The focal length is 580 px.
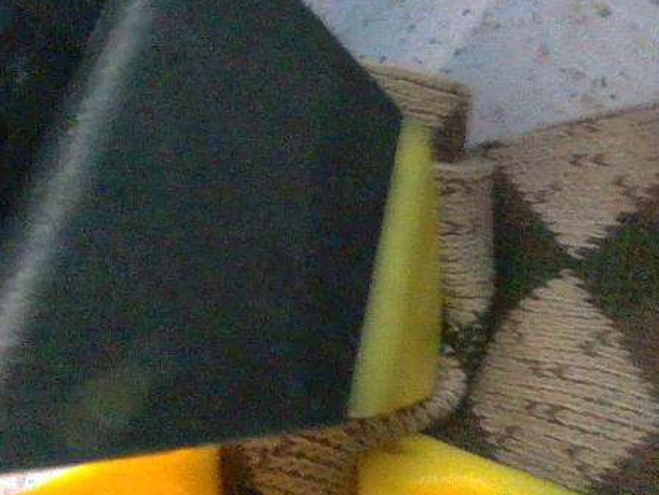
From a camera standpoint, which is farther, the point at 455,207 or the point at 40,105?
the point at 455,207

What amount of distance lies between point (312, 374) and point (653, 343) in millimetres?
46

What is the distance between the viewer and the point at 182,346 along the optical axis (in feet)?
0.184

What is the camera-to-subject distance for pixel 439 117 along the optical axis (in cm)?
9.1

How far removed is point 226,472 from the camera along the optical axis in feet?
0.284

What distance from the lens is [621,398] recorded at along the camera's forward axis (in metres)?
0.080

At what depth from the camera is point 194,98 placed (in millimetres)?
61

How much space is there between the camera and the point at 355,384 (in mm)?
75

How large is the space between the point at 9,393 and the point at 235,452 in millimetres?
46

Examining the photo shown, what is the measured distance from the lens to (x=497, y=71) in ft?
0.378

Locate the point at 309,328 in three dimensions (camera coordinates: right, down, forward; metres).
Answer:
(-0.002, 0.010, 0.069)

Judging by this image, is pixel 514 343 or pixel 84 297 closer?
pixel 84 297

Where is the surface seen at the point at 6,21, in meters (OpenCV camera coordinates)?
(-0.034, -0.024, 0.058)

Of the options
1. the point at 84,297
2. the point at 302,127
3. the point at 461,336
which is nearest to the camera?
the point at 84,297

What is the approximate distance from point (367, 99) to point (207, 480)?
5.6cm

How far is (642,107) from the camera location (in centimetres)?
9.1

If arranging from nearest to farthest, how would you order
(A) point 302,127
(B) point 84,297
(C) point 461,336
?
(B) point 84,297 → (A) point 302,127 → (C) point 461,336

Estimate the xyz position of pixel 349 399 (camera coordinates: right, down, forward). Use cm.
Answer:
(0.2, 1.9, 7.3)

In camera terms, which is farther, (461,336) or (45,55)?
(461,336)

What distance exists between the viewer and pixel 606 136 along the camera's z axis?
92 millimetres

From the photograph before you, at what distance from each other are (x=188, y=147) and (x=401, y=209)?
0.036 meters

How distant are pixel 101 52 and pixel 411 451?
64 mm
